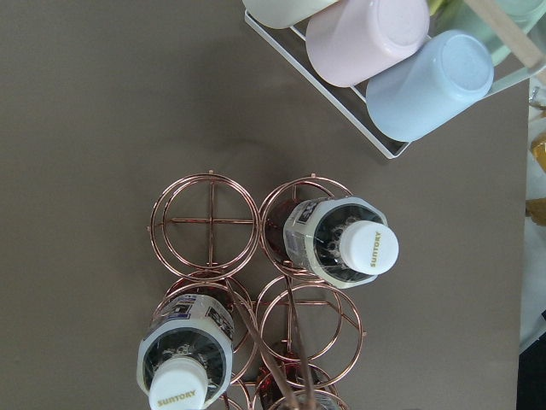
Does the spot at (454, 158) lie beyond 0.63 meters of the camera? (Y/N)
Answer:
N
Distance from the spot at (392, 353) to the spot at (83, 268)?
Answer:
35.4 centimeters
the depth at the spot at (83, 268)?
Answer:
41.2 centimeters
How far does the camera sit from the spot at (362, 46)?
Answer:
31.6 centimeters
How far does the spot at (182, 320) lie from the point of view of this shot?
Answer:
25.2 centimeters
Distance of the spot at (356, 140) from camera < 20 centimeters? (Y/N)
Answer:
N
